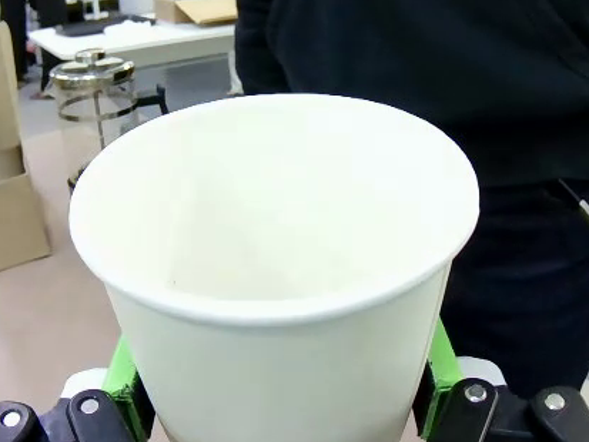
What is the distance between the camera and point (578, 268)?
0.375 metres

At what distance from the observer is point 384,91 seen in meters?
0.354

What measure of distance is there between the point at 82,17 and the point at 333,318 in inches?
196.91

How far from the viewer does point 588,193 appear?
13.73 inches

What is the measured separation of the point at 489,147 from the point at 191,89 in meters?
3.973

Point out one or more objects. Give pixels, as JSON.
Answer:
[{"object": "white paper cup", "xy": [275, 250]}]

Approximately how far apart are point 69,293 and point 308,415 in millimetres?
413

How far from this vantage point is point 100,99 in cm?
50.8

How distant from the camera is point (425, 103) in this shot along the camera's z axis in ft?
1.102

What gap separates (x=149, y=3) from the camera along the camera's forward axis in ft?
13.167

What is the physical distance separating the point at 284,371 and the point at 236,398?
0.46 inches

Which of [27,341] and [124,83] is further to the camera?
[124,83]

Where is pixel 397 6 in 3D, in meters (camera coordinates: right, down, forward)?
(0.068, -0.138, 0.314)

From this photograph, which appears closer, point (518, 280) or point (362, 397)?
point (362, 397)

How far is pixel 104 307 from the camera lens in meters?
0.430

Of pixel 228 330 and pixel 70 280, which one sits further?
pixel 70 280

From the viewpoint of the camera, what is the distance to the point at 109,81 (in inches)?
19.02

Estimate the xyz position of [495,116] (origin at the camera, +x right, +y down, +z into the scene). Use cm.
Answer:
(13.0, -6.6, 31.5)
